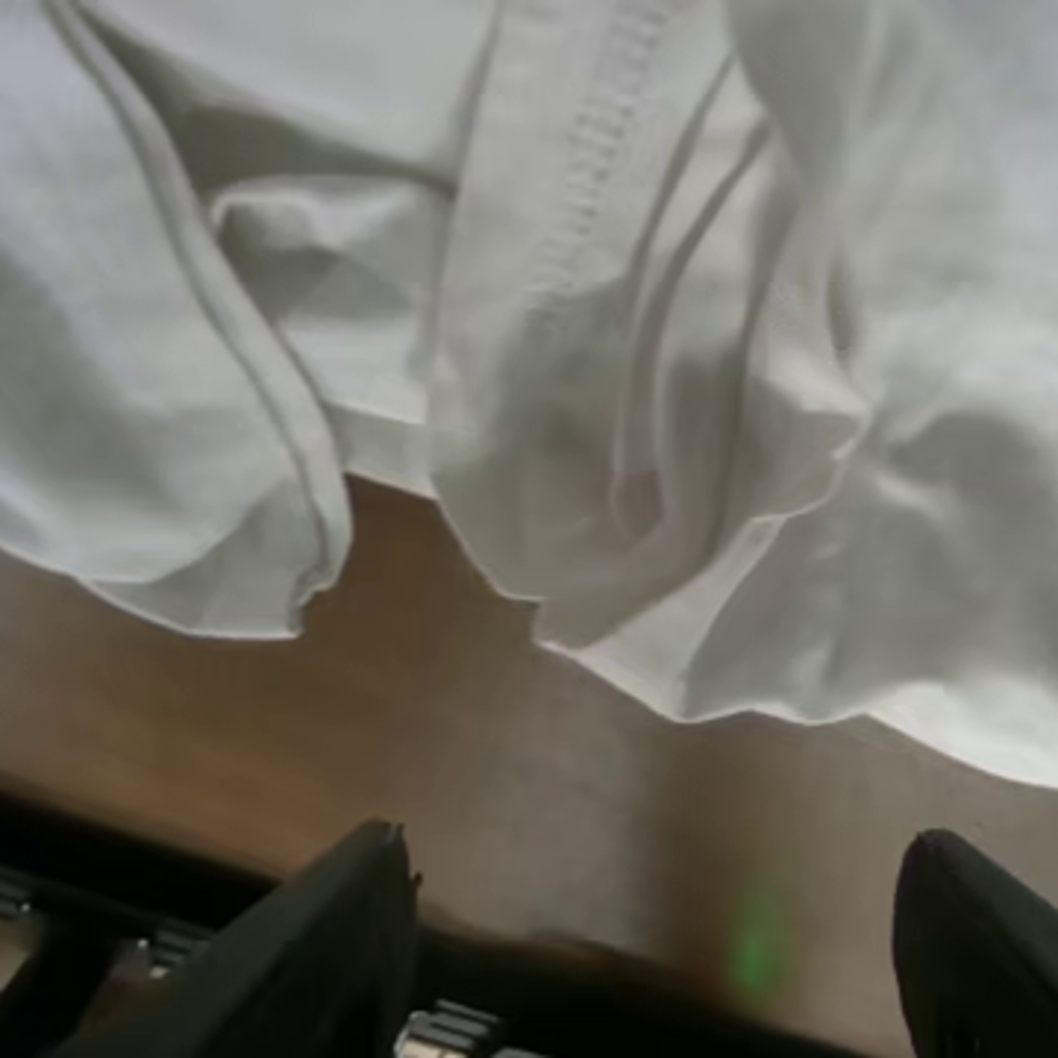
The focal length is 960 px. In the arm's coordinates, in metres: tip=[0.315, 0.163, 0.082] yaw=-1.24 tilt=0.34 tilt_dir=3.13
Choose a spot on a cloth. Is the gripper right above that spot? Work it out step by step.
Cloth: pixel (971, 357)
Spot straight below the gripper: (709, 443)
Error right in the image ≈ 0.039 m
Error up in the image ≈ 0.011 m
Image right, in the arm's axes = (cos(yaw), sin(yaw)) = (cos(-1.24), sin(-1.24)) = (0.325, -0.946)
Image up, in the arm's axes = (-sin(yaw), cos(yaw)) = (0.946, 0.325)
Move = error right × image right + error up × image up = 0.039 × (0.325, -0.946) + 0.011 × (0.946, 0.325) = (0.023, -0.033) m
New position = tip + move = (0.315, 0.163) + (0.023, -0.033) = (0.338, 0.130) m
Length of the move = √(0.023² + (-0.033)²) = 0.040 m
Lined up (within 0.02 m)? 0.040 ≥ 0.02, so no
